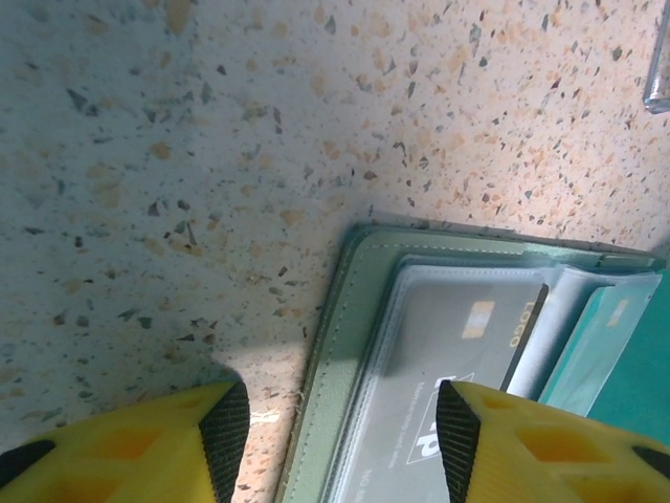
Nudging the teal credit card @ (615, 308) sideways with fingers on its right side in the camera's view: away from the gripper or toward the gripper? Toward the gripper.
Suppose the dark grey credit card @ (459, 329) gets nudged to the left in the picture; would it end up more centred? Yes.
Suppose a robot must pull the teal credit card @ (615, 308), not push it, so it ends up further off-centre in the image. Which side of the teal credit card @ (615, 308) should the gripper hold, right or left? Right.
